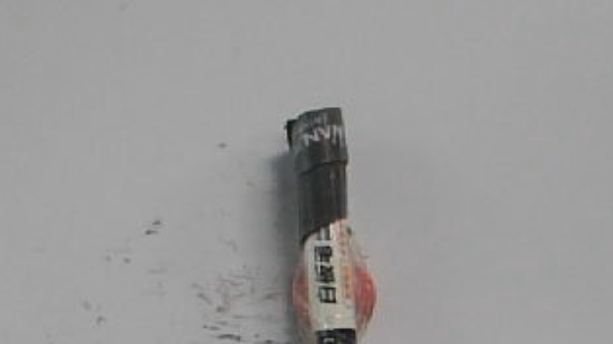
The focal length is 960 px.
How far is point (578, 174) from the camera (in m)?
0.360
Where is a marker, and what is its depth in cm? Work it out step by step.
Position in the image: (334, 292)
Endpoints: (295, 301), (373, 297)
Size in pixels = √((373 - 295)² + (301 - 297)²) = 78 px
Actual size ≈ 2.8 cm
Depth = focal length × actual size / size in pixels = 960 × 2.8 / 78 = 34.5 cm
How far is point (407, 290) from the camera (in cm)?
35.3
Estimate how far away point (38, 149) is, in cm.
36.5
